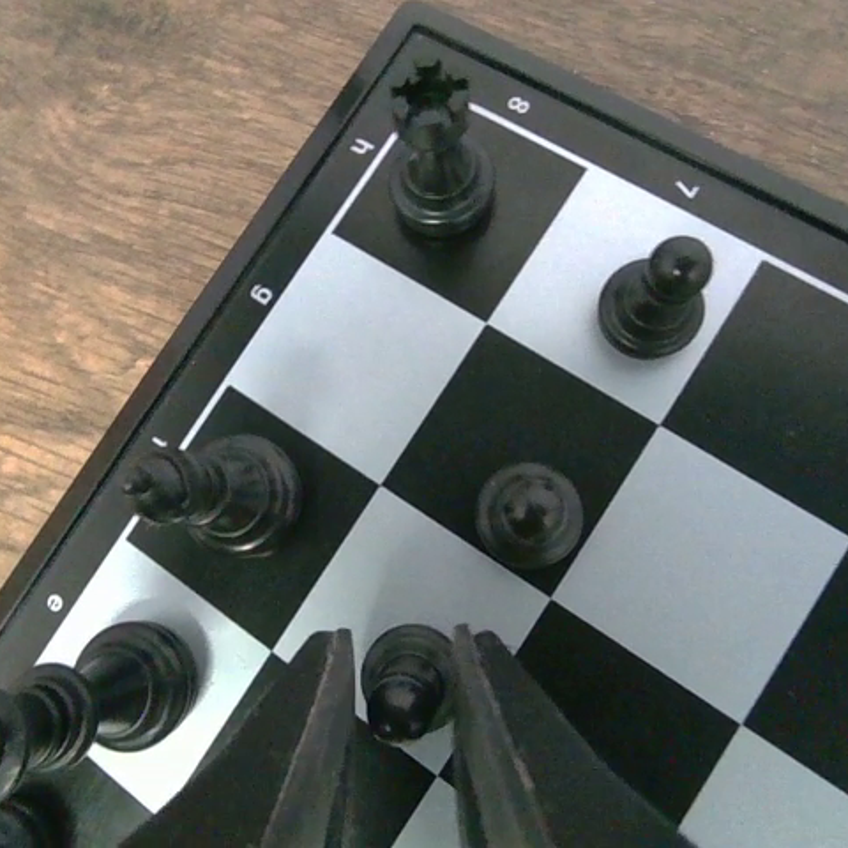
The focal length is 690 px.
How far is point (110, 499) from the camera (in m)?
0.118
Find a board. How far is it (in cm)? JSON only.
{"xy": [744, 626], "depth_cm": 10.0}
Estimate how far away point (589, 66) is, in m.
0.136
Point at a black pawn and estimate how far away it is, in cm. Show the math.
Pixel: (651, 304)
Edges: (637, 262), (688, 343)
Apparent size = sqrt((688 - 637)**2 + (343 - 262)**2) = 96 px
Physical size ~ 1.4 cm
Distance from the camera = focal length * physical size / apparent size = 690 * 1.4 / 96 = 10.1 cm
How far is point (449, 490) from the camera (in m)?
0.110
